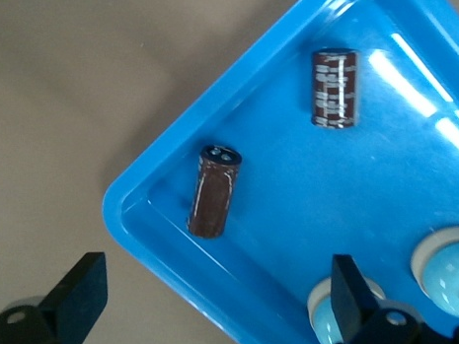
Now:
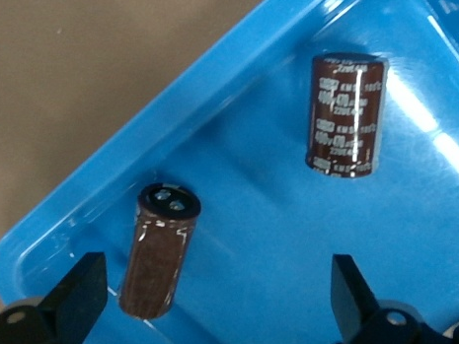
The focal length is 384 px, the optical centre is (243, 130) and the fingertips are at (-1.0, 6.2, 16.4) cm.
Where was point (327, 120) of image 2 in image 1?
[322, 92]
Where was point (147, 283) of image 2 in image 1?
[208, 212]
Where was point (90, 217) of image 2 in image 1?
[163, 172]
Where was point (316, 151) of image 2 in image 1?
[317, 112]
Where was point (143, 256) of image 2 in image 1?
[205, 192]
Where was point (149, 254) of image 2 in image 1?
[209, 191]
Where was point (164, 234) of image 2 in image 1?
[218, 175]
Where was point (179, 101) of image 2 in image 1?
[225, 87]
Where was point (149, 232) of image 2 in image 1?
[209, 174]
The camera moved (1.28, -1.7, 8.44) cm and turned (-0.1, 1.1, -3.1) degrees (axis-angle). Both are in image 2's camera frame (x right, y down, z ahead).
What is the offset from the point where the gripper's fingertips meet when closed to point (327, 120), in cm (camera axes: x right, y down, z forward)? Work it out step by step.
Match in image 1: (322, 92)
Lens distortion: small
With the camera's turn undone = (322, 92) rotated by (0.1, -1.1, 3.1) degrees = (316, 96)
Shift in y = 96 - 120 = -24 px
Pixels from centre = 96 - 130 = -34 px
Depth = (focal length * move down - pixels from centre * move ahead) / shift = (384 * (-1.7) - (-34) * 8.44) / (-24) = (-652.8 - (-286.96)) / (-24) = -365.84 / (-24) = 15.2 cm
Right of the camera = (x - centre x) * depth / focal length = (327 - 243) * 15.2 / 384 = 3.3 cm
Down from the camera = (y - centre y) * depth / focal length = (120 - 130) * 15.2 / 384 = -0.4 cm
From the fingertips = (right, down, depth) - fingertips = (3.3, -0.4, 15.2) - (-1.0, 6.2, 16.4) = (4.3, -6.6, -1.2) cm
Is that point where the fingertips would close? no
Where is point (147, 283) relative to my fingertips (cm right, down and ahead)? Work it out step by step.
Match in image 1: (208, 212)
Lens distortion: small
With the camera's turn undone = (208, 212) rotated by (0.1, -1.1, 3.1) degrees = (196, 209)
Shift in y = 209 - 283 = -74 px
Pixels from centre = 209 - 130 = 79 px
Depth = (focal length * move down - pixels from centre * move ahead) / shift = (384 * (-1.7) - 79 * 8.44) / (-74) = (-652.8 - 666.76) / (-74) = -1319.56 / (-74) = 17.8 cm
Right of the camera = (x - centre x) * depth / focal length = (147 - 243) * 17.8 / 384 = -4.5 cm
Down from the camera = (y - centre y) * depth / focal length = (283 - 130) * 17.8 / 384 = 7.1 cm
From the fingertips = (right, down, depth) - fingertips = (-4.5, 7.1, 17.8) - (-1.0, 6.2, 16.4) = (-3.5, 0.9, 1.4) cm
Is that point where the fingertips would close? maybe
